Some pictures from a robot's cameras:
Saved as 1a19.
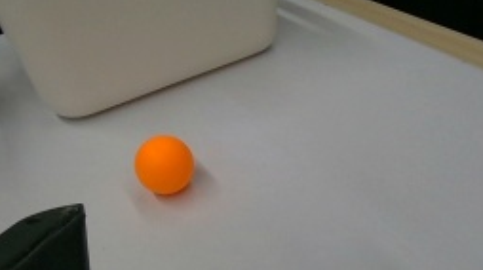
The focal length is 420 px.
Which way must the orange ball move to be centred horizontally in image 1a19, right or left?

right

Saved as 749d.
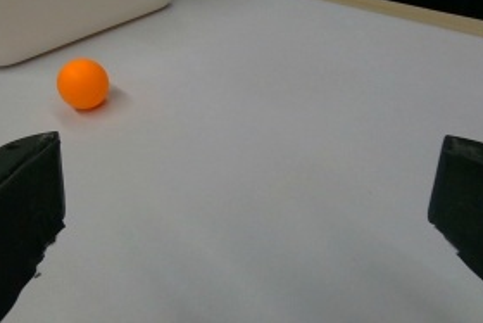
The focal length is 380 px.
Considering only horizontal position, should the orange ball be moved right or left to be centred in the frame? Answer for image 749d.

right

